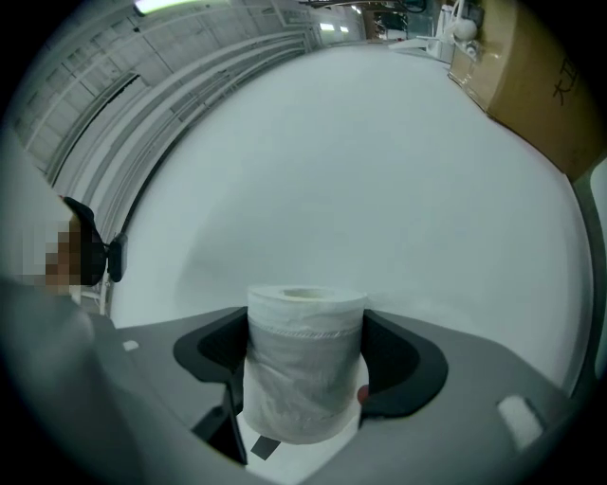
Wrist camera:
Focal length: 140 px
<question>Measure the straight-line distance from the surface at (x=190, y=302) to the surface at (x=199, y=204). (in centimeters) Tell me briefly.</question>
<answer>About 26.2 cm.</answer>
<question>What's the z-distance of the surface at (x=423, y=150) from the camera (centimeters)? Tell me briefly.</question>
<answer>Its depth is about 20.4 cm.</answer>
<question>Looking at this photo, what's the depth of the surface at (x=222, y=170) (centimeters)? Tell me briefly.</question>
<answer>It's about 36.9 cm away.</answer>
<question>Depth order question: does the surface at (x=382, y=244) come after the surface at (x=190, y=302) going away from the camera?</question>
<answer>nope</answer>
<question>Based on this photo, what's the distance between the surface at (x=382, y=244) and the surface at (x=399, y=302) (centimeters)? Tell me briefly.</question>
<answer>Estimated: 7.6 cm.</answer>
<question>Distance, the surface at (x=190, y=310) to the surface at (x=222, y=170) (centimeters)? Tell me briefly.</question>
<answer>Best guess: 37.8 cm.</answer>
